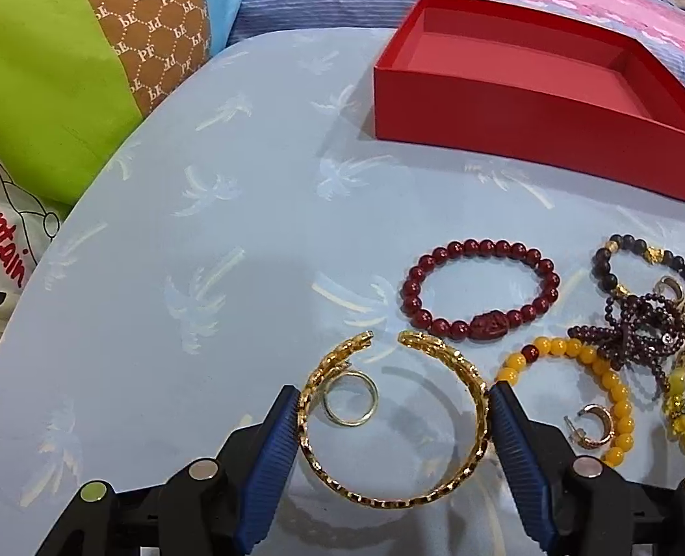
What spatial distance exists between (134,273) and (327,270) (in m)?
0.10

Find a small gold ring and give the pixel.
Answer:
(351,399)

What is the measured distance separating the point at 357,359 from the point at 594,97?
31.6 cm

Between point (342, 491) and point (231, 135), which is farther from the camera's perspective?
point (231, 135)

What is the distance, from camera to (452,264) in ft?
0.57

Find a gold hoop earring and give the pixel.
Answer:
[591,427]

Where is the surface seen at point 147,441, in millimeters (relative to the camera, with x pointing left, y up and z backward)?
(78, -62, -134)

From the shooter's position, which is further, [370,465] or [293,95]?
[293,95]

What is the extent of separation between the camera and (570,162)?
205 mm

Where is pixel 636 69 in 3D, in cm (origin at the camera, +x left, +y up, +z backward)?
(-28.3, 21.3, -27.7)

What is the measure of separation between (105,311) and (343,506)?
142 millimetres

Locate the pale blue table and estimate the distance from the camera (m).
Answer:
[145, 267], 0.187 m

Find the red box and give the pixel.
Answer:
(548, 92)

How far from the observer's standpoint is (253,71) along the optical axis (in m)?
0.32

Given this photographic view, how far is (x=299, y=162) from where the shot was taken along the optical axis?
0.23 m

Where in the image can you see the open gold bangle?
[392,423]

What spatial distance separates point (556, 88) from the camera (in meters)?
0.28

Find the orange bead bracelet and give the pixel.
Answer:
(587, 384)

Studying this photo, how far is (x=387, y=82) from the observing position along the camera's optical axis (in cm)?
19.9

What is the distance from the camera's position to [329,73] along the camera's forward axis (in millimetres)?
305

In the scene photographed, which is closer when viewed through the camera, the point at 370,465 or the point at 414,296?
the point at 370,465

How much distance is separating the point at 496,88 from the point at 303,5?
0.36 meters

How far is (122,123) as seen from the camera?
10.90 inches
